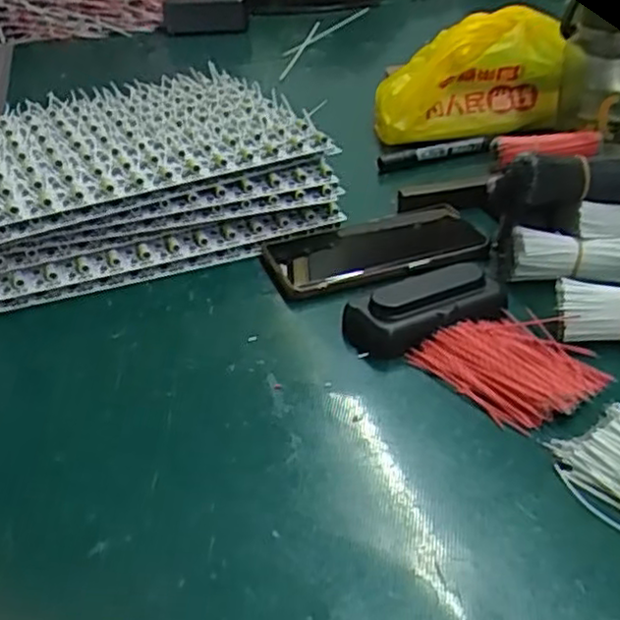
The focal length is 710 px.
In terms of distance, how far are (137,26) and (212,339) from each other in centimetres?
91.6

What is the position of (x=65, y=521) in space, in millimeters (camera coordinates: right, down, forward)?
(-121, 104, 353)

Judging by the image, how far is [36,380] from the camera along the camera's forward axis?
45.0 cm

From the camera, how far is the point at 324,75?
1.02m

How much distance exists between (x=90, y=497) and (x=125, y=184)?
0.859ft

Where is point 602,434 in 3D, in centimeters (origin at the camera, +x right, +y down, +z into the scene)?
(14.9, 6.4, 36.0)

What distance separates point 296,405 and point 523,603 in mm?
165

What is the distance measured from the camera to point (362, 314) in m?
0.46

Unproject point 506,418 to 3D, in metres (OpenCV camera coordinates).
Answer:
(0.109, 0.060, 0.393)

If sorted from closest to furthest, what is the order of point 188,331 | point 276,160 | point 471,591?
point 471,591 → point 188,331 → point 276,160

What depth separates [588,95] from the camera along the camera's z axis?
0.67 m

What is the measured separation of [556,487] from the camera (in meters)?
0.35

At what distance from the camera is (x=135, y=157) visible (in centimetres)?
58.3

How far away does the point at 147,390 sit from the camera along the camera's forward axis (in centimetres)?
43.0

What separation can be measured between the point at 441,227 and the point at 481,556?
1.122ft

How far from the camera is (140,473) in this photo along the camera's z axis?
1.232 feet

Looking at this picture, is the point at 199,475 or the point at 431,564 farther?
the point at 199,475

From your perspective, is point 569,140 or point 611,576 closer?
point 611,576

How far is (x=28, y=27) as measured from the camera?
115.7 cm

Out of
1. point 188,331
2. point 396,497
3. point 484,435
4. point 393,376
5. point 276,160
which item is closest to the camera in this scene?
point 396,497

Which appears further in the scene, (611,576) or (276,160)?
(276,160)

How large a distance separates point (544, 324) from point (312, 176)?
237mm

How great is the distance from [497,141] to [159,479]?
0.44 meters
